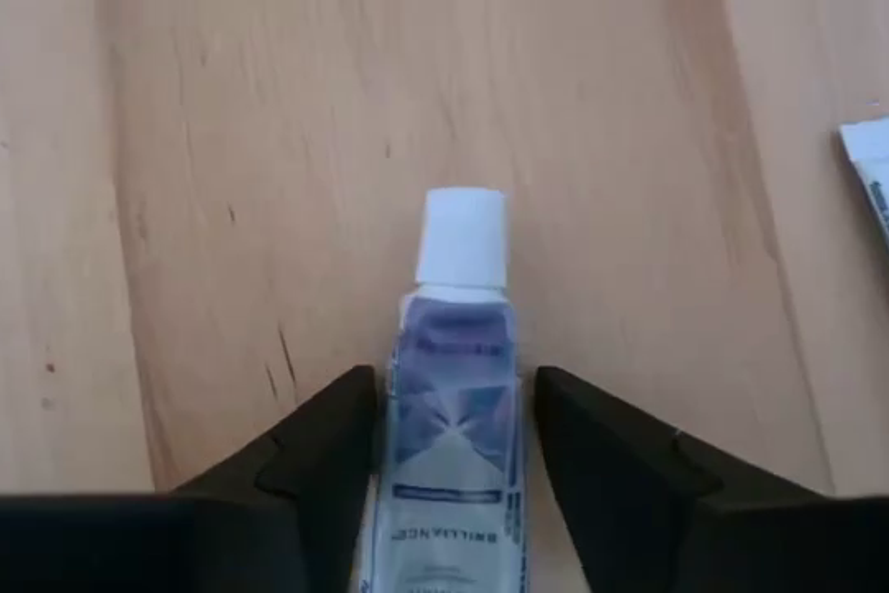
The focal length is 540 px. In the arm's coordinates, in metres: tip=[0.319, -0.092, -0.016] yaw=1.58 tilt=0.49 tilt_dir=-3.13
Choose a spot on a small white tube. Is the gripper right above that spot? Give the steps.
Small white tube: at (451, 419)
Spot straight below the gripper: (458, 395)
Error right in the picture: about -0.003 m
Error up in the picture: about -0.003 m
Picture right, in the arm's axes = (cos(yaw), sin(yaw)) = (cos(1.58), sin(1.58)) = (-0.009, 1.000)
Picture up, in the arm's axes = (-sin(yaw), cos(yaw)) = (-1.000, -0.009)
Move = error right * picture right + error up * picture up = -0.003 * (-0.009, 1.000) + (-0.003) * (-1.000, -0.009) = (0.003, -0.003) m
Goal = tip + move = (0.319, -0.092) + (0.003, -0.003) = (0.322, -0.095) m
Length of the move = sqrt(0.003^2 + (-0.003)^2) = 0.004 m
Lined up (within 0.02 m)? 0.004 < 0.02, so yes
